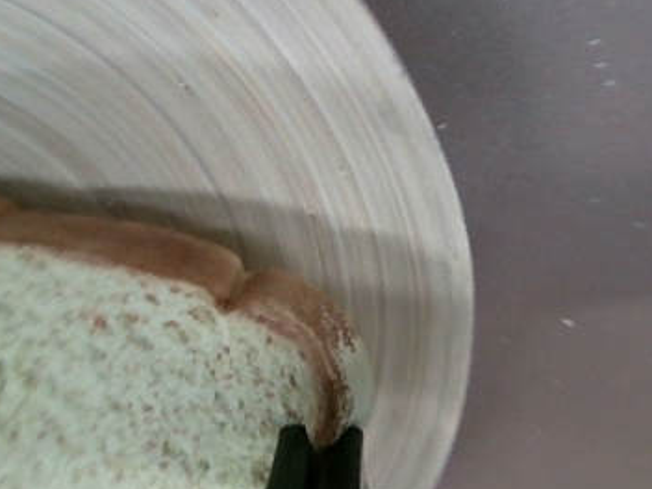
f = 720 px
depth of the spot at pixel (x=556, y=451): 26cm
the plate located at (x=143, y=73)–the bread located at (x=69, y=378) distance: 8cm
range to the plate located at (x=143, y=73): 17cm
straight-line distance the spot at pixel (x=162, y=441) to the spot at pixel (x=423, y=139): 10cm
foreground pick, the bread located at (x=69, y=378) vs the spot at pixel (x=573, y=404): the bread located at (x=69, y=378)
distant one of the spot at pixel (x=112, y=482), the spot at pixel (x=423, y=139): the spot at pixel (x=112, y=482)
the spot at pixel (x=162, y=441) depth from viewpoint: 18cm
